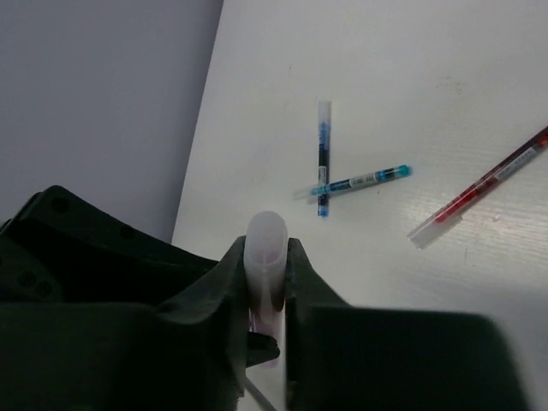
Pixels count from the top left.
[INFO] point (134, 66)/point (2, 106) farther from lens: point (134, 66)
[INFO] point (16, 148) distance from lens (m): 0.594
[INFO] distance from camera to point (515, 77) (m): 0.251
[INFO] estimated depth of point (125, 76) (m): 0.677
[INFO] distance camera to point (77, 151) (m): 0.649
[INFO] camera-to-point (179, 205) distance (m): 0.734
